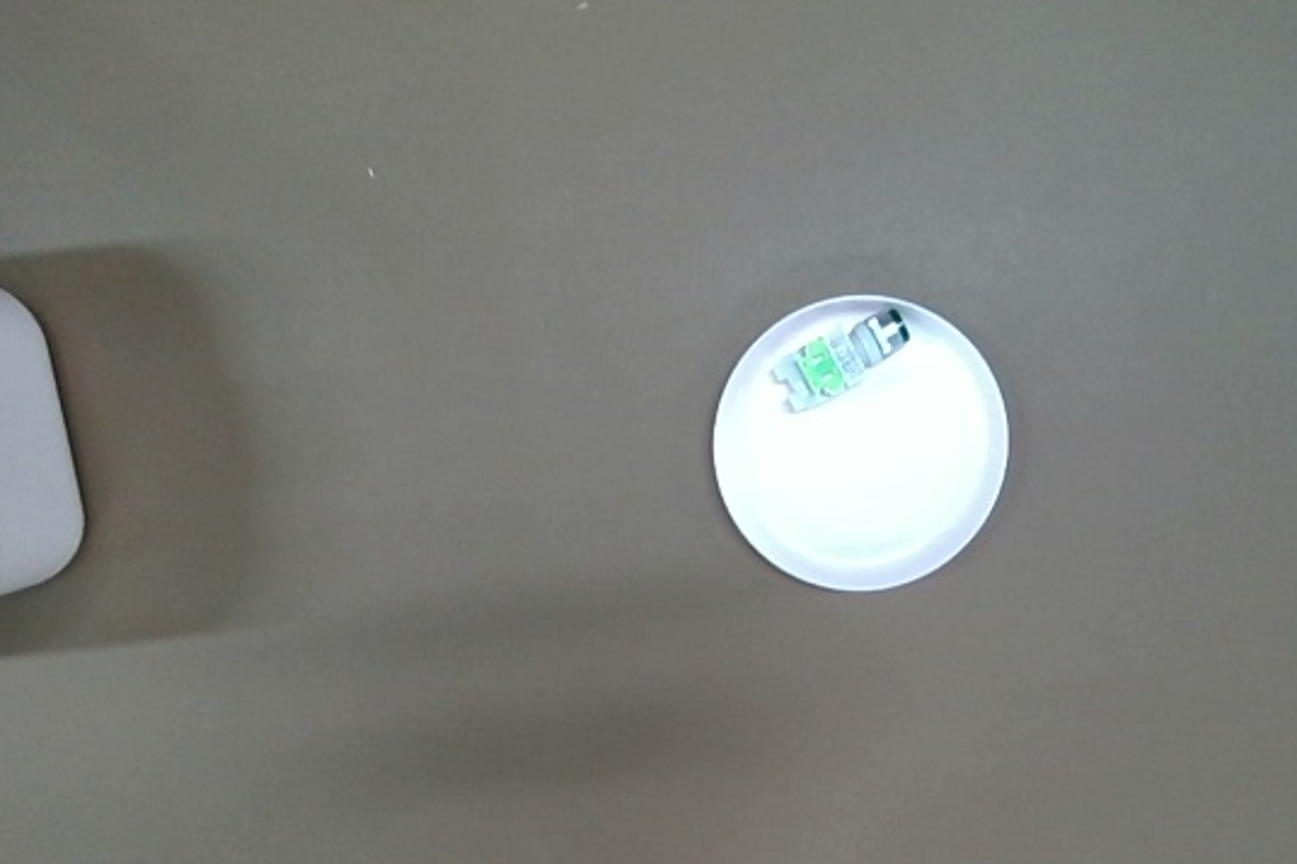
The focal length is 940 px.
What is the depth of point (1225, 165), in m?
0.571
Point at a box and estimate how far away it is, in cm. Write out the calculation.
Pixel: (8, 448)
Endpoints: (20, 301), (20, 589)
Size in the image = 589 - 301 = 288 px
Real size ≈ 18.2 cm
Depth = focal length · real size / size in the image = 940 · 18.2 / 288 = 59.4 cm
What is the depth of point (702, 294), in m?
0.591
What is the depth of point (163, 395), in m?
0.608
